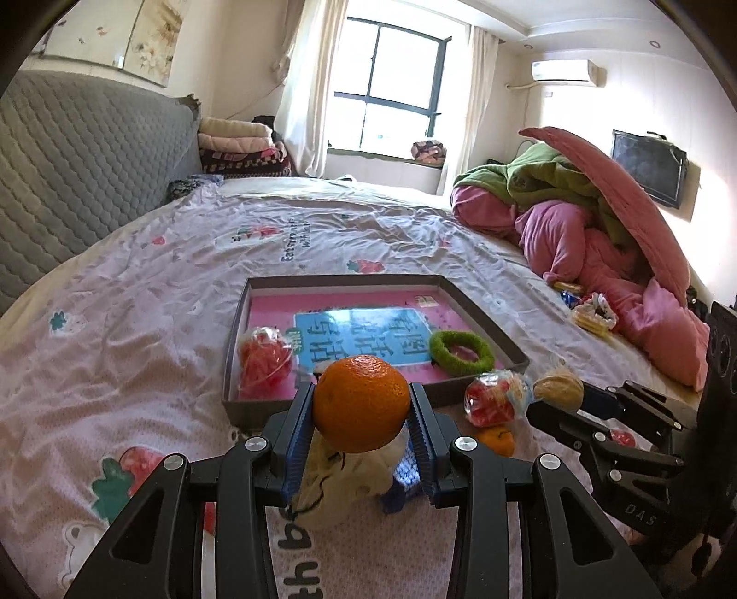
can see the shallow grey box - True.
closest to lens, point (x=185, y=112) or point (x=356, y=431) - Point (x=356, y=431).
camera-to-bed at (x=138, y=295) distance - 0.322 m.
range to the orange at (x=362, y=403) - 0.096 m.
